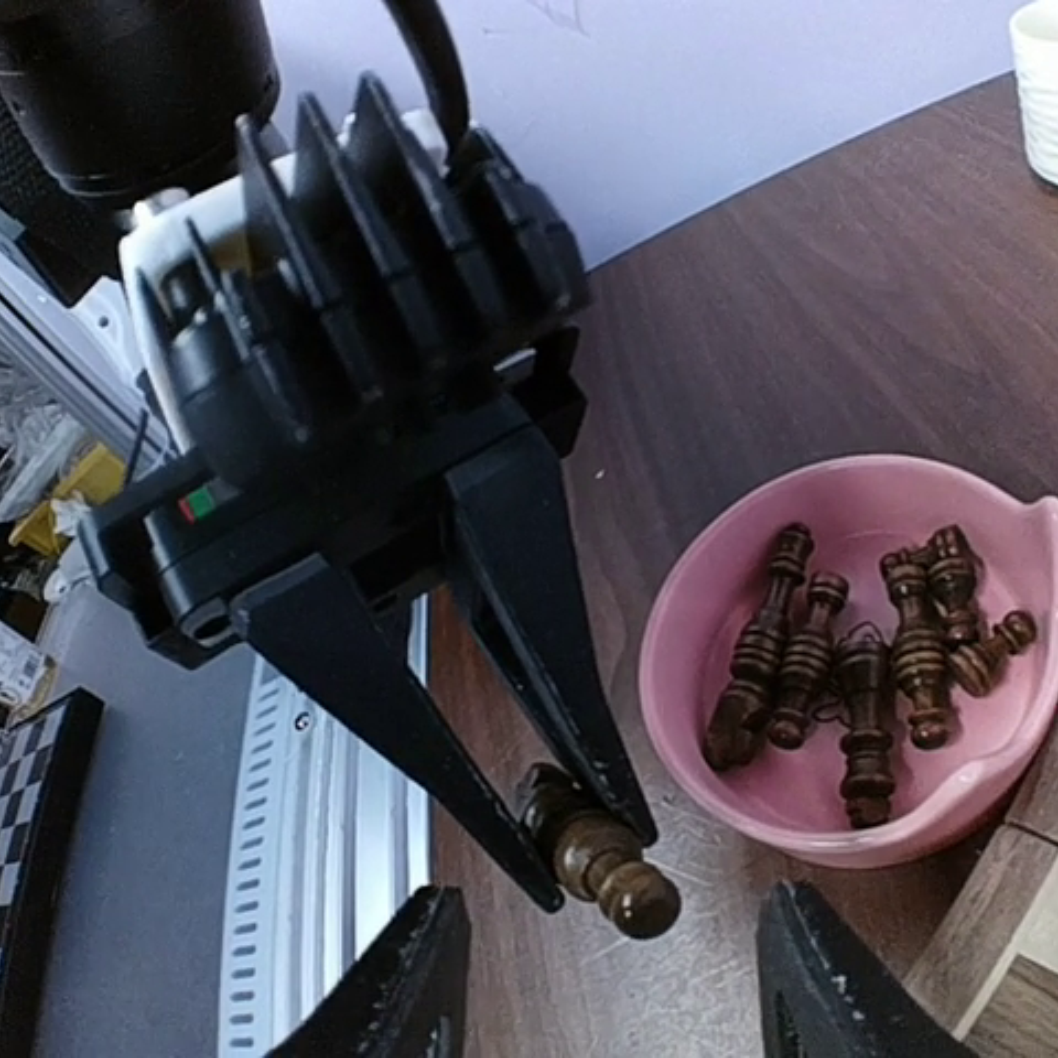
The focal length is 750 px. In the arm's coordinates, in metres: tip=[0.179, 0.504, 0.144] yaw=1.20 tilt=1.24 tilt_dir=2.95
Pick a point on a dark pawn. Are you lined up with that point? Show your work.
Dark pawn: pixel (594, 854)
Spot straight below the gripper: (657, 943)
Offset right in the image: about -0.012 m
Offset up in the image: about 0.018 m
Image right, in the arm's axes = (cos(yaw), sin(yaw)) = (cos(1.20), sin(1.20)) = (0.362, 0.932)
Image up, in the arm's axes = (-sin(yaw), cos(yaw)) = (-0.932, 0.362)
Move = offset right * image right + offset up * image up = -0.012 * (0.362, 0.932) + 0.018 * (-0.932, 0.362) = (-0.021, -0.005) m
Target = tip + move = (0.179, 0.504) + (-0.021, -0.005) = (0.158, 0.499) m
Distance to move = sqrt((-0.021)^2 + (-0.005)^2) = 0.022 m
Lined up (within 0.02 m)? 0.022 >= 0.02, so no
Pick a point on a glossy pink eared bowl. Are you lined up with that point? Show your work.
Glossy pink eared bowl: pixel (867, 505)
Spot straight below the gripper: (657, 943)
Offset right in the image: about 0.048 m
Offset up in the image: about 0.147 m
Image right, in the arm's axes = (cos(yaw), sin(yaw)) = (cos(1.20), sin(1.20)) = (0.362, 0.932)
Image up, in the arm's axes = (-sin(yaw), cos(yaw)) = (-0.932, 0.362)
Move = offset right * image right + offset up * image up = 0.048 * (0.362, 0.932) + 0.147 * (-0.932, 0.362) = (-0.120, 0.098) m
Target = tip + move = (0.179, 0.504) + (-0.120, 0.098) = (0.059, 0.602) m
Distance to move = sqrt((-0.120)^2 + 0.098^2) = 0.155 m
Lined up (within 0.02 m)? 0.155 >= 0.02, so no
